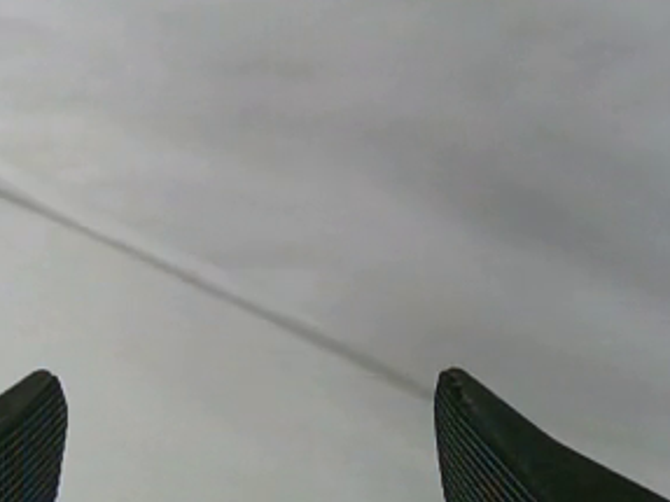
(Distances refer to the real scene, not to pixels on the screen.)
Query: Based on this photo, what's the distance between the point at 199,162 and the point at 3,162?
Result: 6.2 cm.
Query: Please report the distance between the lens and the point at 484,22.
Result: 18.7 cm.
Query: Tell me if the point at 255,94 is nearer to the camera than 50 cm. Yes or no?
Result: Yes.
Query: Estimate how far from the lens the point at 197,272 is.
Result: 23.1 cm.
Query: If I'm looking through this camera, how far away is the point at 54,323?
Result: 25.5 cm.
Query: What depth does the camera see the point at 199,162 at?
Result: 22.2 cm.
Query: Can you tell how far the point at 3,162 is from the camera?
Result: 24.6 cm.
